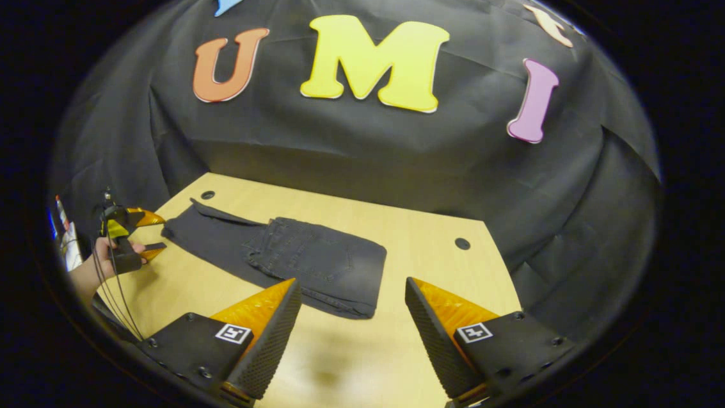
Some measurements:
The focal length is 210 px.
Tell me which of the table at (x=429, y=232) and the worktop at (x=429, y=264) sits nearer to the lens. The worktop.
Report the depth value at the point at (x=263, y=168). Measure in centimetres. 62.5 cm.
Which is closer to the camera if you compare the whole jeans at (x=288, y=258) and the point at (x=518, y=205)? The whole jeans at (x=288, y=258).
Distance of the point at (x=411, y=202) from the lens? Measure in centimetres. 65.7 cm.
